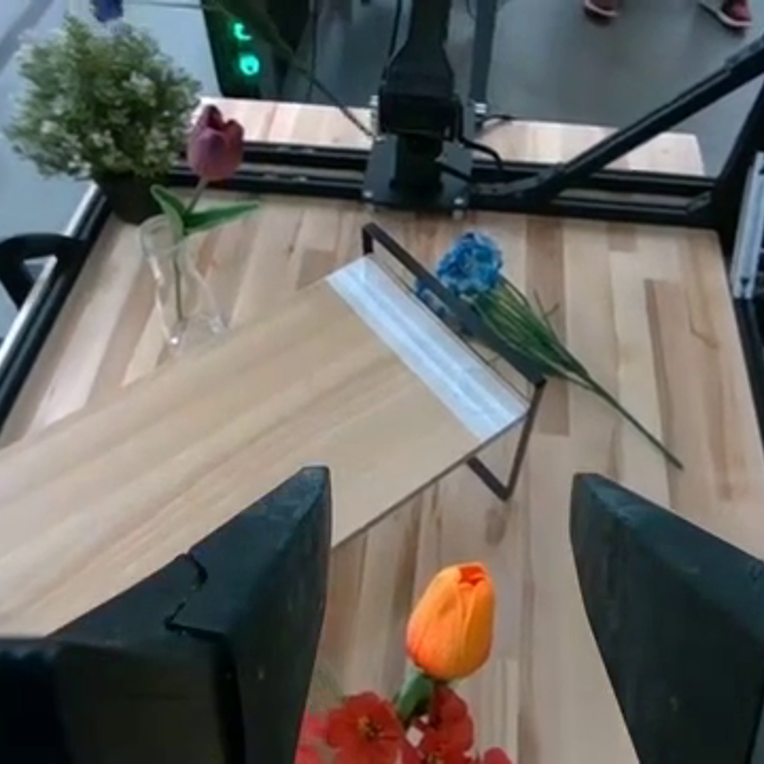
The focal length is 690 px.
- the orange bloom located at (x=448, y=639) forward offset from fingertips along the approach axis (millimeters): 135
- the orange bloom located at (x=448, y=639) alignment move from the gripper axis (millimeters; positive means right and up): 10, -140
